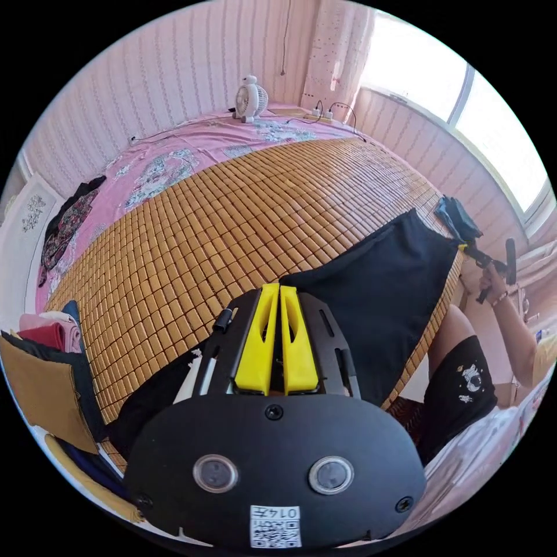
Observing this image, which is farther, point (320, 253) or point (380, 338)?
point (320, 253)

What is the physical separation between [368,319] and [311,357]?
276 millimetres

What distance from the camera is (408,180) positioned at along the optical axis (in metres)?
0.56

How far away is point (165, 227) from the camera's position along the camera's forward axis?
355 mm

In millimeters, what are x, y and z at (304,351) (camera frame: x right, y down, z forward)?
(12, 32, 74)

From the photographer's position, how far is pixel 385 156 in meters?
0.63

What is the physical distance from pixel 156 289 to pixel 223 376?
33.7cm

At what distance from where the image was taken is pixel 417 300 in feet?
1.03

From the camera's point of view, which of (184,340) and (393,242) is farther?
(393,242)

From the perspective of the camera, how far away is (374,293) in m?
0.32

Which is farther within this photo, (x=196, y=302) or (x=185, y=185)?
(x=185, y=185)

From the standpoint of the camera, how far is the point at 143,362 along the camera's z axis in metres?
0.23

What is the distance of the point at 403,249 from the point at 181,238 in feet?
1.92

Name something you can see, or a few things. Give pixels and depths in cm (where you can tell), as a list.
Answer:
- wide bed (232, 221): 37.1 cm
- pink floral sheet (174, 157): 51.5 cm
- small white fan (251, 99)
- bright window (463, 86)
- black pants (382, 300): 30.9 cm

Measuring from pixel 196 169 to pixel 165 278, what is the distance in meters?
0.43

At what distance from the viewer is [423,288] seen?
0.33 m

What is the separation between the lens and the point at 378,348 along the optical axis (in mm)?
270

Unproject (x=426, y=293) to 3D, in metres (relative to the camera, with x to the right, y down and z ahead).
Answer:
(0.384, 0.027, 0.324)
